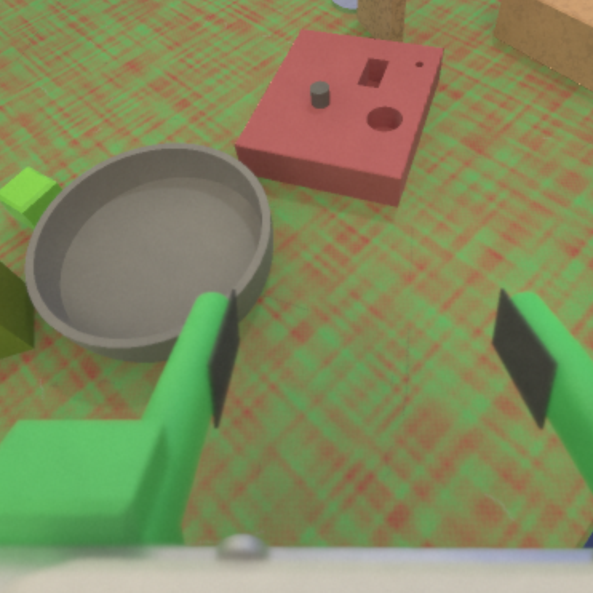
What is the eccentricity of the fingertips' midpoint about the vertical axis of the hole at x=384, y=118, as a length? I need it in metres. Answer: Approximately 0.119 metres.
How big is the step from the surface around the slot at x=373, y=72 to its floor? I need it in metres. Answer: Approximately 0.013 metres.
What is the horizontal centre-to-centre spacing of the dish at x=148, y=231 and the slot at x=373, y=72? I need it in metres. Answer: Approximately 0.125 metres.
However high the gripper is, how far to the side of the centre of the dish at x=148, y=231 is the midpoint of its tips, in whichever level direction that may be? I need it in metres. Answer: Approximately 0.099 metres.
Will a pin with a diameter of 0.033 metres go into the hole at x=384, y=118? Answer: No.
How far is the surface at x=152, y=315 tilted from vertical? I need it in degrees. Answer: Approximately 90°.
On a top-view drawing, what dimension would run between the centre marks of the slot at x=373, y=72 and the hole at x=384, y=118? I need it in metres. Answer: Approximately 0.031 metres.
